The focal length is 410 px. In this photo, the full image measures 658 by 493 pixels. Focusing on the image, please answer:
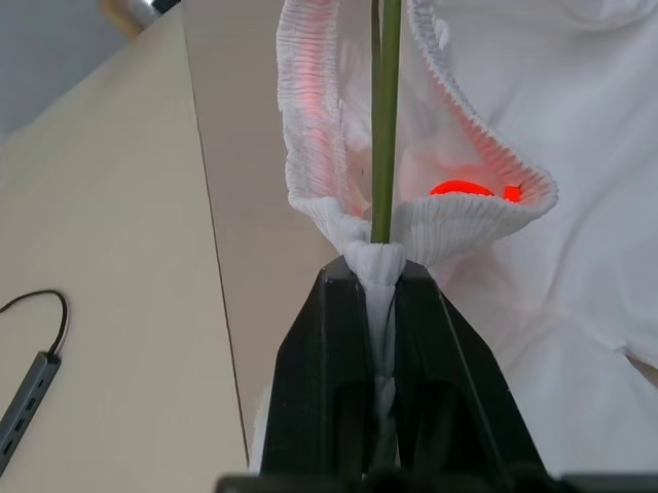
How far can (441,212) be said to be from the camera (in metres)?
0.09

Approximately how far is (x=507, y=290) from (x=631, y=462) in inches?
3.75

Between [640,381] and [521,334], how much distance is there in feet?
0.18

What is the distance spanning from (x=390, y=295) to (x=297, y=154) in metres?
0.07

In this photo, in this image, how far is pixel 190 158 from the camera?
44.9 centimetres

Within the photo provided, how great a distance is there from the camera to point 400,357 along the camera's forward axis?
6.9cm

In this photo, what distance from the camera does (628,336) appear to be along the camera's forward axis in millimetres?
200

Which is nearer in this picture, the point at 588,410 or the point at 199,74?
the point at 588,410

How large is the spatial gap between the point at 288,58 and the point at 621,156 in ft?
0.66

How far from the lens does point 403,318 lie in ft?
0.22

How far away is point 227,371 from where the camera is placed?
0.31 metres

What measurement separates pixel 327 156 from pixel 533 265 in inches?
6.21

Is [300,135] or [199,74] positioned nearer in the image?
[300,135]

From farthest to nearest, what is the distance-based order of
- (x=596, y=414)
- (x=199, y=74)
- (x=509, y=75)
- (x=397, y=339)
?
1. (x=199, y=74)
2. (x=509, y=75)
3. (x=596, y=414)
4. (x=397, y=339)

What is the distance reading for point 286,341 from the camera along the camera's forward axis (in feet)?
0.21

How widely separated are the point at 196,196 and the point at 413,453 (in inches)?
15.46

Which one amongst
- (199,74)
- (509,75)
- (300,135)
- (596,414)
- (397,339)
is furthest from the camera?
(199,74)

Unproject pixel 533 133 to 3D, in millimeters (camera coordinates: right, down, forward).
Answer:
(133, -74, 264)

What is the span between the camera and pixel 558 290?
0.722 ft

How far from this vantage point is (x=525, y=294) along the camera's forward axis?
227 mm

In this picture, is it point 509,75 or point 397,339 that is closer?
point 397,339

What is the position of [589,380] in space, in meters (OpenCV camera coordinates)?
(0.129, 0.067, 0.199)

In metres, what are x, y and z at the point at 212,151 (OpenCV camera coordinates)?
(-0.124, -0.101, 0.432)
